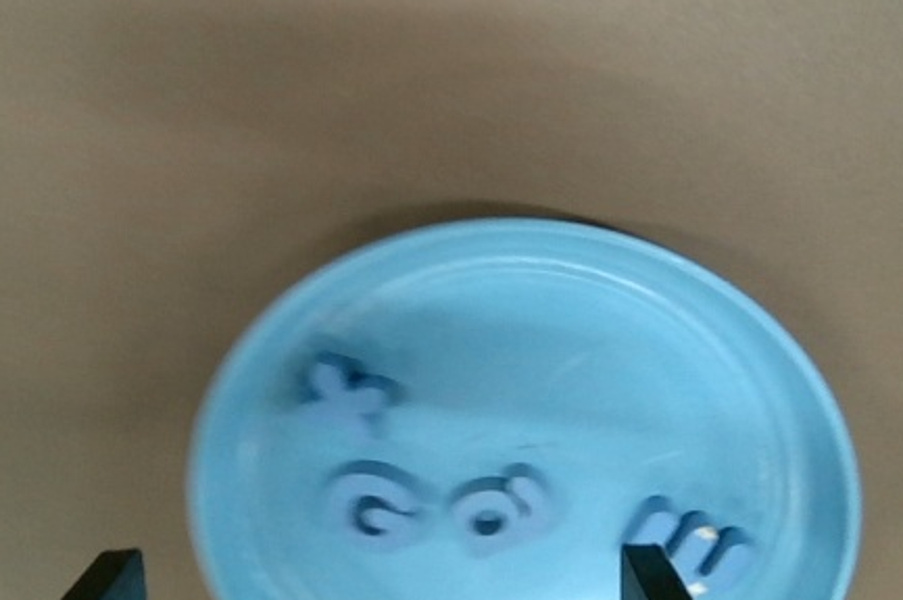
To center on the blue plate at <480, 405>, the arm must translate right.
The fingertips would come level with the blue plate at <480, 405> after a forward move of 0.09 m.
